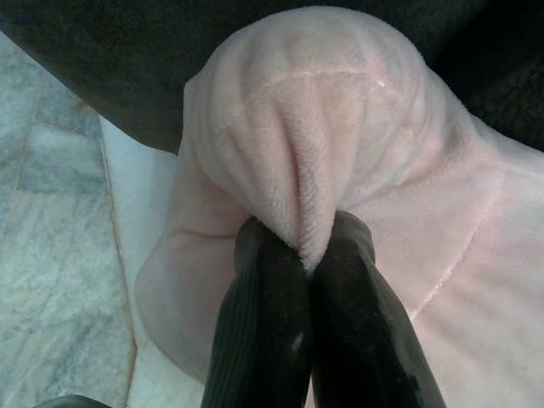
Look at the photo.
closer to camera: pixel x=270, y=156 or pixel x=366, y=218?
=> pixel x=270, y=156
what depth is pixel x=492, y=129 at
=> 12.7 cm
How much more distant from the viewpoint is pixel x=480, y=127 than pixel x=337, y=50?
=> 5.7 cm
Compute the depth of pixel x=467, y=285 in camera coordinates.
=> 10.9 cm
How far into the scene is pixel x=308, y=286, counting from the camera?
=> 6.3 cm
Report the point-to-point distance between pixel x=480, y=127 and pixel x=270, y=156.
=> 9.6 cm
